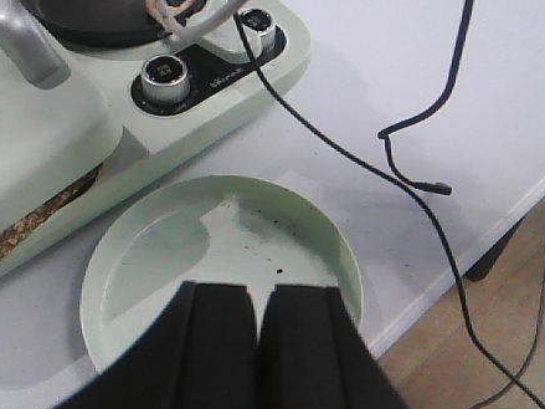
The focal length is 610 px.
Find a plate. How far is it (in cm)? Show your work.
Pixel: (242, 230)
Opposite edges: (83, 286), (344, 239)
Span in pixels = √((344 − 83)² + (286 − 239)²) = 265 px
Actual span ≈ 18.1 cm
Depth = focal length × actual span / span in pixels = 610 × 18.1 / 265 = 41.7 cm
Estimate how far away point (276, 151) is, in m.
0.50
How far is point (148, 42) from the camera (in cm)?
47.2
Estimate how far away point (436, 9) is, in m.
0.60
